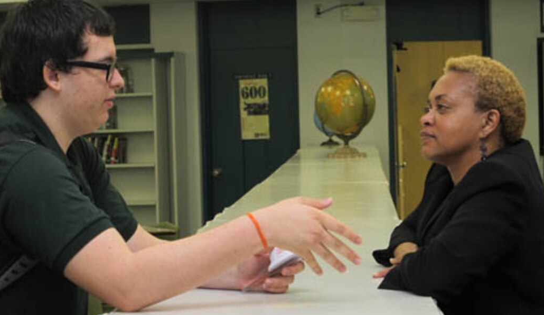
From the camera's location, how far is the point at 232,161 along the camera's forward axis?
821cm

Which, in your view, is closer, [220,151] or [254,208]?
[254,208]

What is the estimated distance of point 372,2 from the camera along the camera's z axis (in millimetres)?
7752

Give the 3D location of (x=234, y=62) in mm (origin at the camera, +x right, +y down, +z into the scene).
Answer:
(-402, -1010, 8168)

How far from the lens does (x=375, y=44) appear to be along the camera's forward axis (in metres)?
7.79

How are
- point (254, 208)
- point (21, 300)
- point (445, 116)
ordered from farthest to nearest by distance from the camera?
point (254, 208) → point (445, 116) → point (21, 300)

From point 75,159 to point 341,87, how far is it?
3.19 metres

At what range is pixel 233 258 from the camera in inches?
49.3

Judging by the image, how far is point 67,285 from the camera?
4.81ft

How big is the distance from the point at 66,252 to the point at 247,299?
32 cm

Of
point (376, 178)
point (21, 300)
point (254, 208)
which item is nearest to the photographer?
point (21, 300)

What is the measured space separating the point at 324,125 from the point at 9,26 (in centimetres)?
346

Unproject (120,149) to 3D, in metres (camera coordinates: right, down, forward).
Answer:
(-1.60, -0.09, 8.11)

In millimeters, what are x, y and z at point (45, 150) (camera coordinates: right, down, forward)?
(-383, -12, 1302)

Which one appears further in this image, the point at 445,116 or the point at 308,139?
the point at 308,139

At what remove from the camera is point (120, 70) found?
789 cm

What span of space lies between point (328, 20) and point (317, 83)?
2.12 ft

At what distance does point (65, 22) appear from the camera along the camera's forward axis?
4.66ft

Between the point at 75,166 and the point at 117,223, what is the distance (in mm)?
199

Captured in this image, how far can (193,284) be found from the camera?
49.2 inches

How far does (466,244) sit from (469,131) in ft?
1.86

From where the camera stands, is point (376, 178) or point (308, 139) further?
point (308, 139)

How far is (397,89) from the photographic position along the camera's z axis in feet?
25.9
